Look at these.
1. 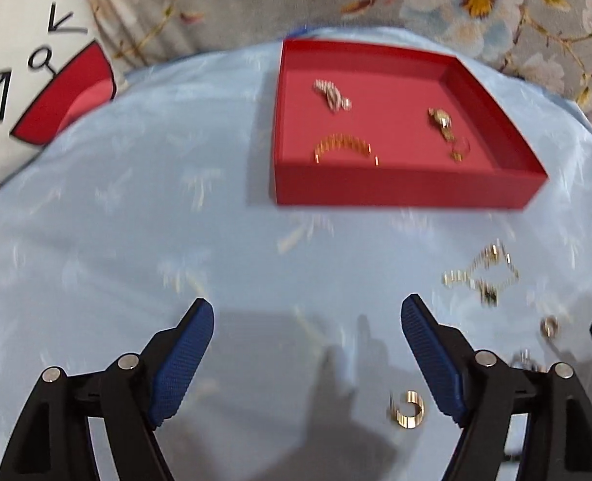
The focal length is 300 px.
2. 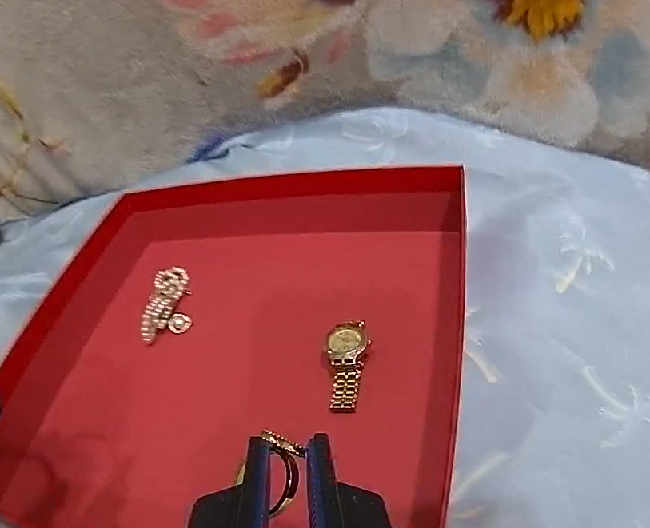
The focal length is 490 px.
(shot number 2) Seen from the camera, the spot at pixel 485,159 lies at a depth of 31 centimeters.
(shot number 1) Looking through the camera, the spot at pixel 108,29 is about 35 centimeters away.
